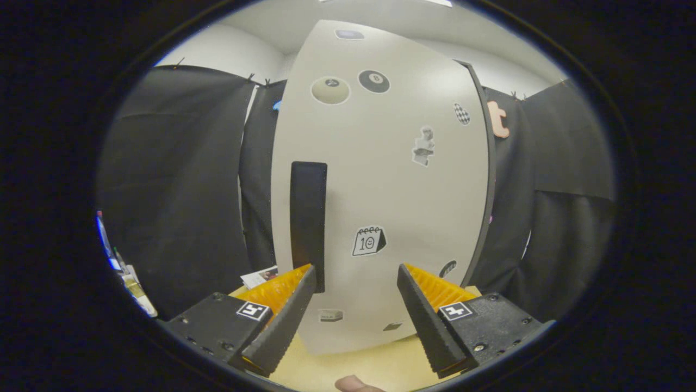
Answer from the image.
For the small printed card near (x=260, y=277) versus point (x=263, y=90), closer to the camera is the small printed card near (x=260, y=277).
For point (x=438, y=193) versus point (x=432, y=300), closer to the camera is point (x=432, y=300).
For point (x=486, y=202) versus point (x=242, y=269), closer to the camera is point (x=486, y=202).
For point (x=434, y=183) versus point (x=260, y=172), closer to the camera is point (x=434, y=183).
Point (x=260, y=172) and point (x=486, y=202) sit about 102 centimetres from each other.
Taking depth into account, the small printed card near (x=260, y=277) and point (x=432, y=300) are 71 centimetres apart.
